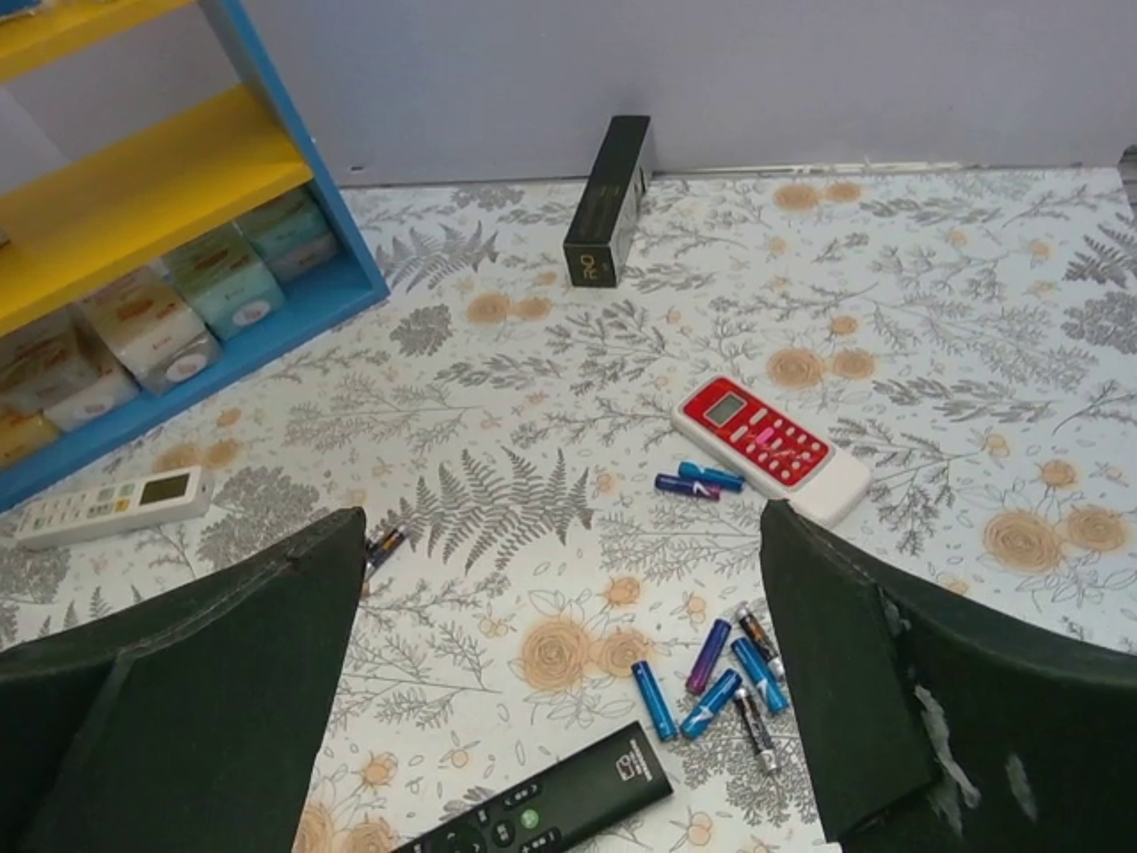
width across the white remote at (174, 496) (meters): 0.04
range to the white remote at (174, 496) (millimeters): 520
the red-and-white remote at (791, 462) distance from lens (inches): 17
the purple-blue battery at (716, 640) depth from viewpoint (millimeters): 391
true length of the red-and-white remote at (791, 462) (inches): 5
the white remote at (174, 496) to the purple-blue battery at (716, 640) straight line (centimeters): 41
